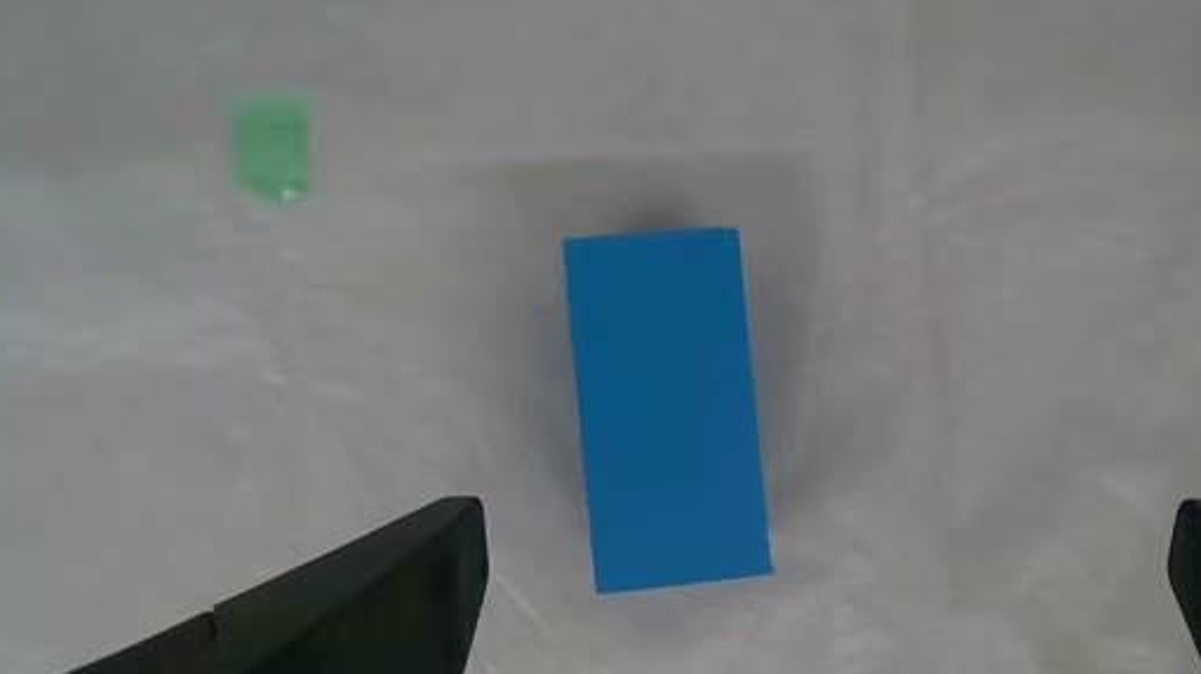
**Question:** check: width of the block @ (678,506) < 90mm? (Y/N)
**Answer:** Y

